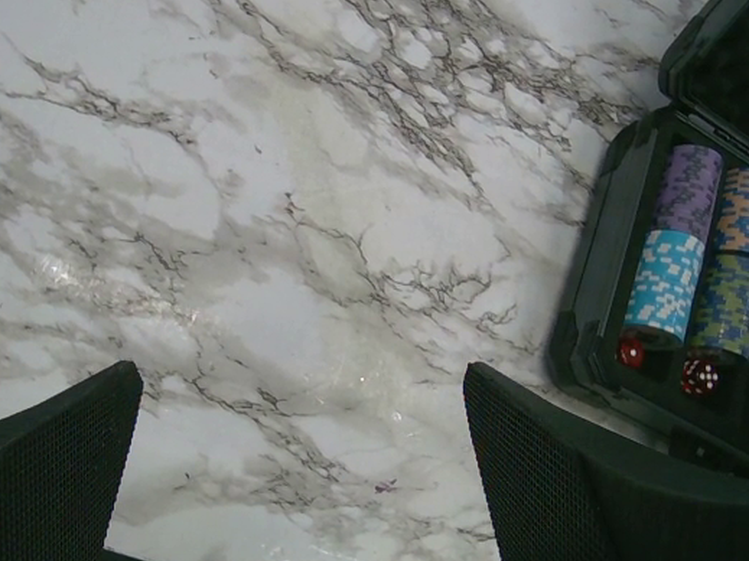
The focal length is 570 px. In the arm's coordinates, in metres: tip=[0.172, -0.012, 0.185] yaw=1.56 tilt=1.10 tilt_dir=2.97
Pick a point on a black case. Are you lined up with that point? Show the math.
Black case: pixel (720, 74)
Spot straight below the gripper: (220, 397)
Error right in the picture ≈ 0.334 m
Error up in the picture ≈ 0.225 m
Picture right, in the arm's axes = (cos(yaw), sin(yaw)) = (cos(1.56), sin(1.56)) = (0.011, 1.000)
Picture up, in the arm's axes = (-sin(yaw), cos(yaw)) = (-1.000, 0.011)
Move = error right * picture right + error up * picture up = 0.334 * (0.011, 1.000) + 0.225 * (-1.000, 0.011) = (-0.221, 0.336) m
New position = tip + move = (0.172, -0.012) + (-0.221, 0.336) = (-0.049, 0.324) m
Distance to move = sqrt((-0.221)^2 + 0.336^2) = 0.402 m
Lined up (within 0.02 m)? 0.402 >= 0.02, so no
